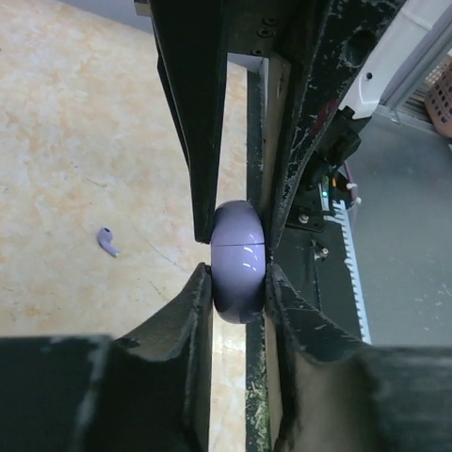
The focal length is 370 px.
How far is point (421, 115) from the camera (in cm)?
83.1
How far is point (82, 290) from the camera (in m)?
0.354
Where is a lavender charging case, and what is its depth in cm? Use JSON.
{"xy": [238, 256], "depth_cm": 12.9}
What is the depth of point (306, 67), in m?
0.097
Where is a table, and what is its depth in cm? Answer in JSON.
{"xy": [27, 141], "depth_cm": 42.5}
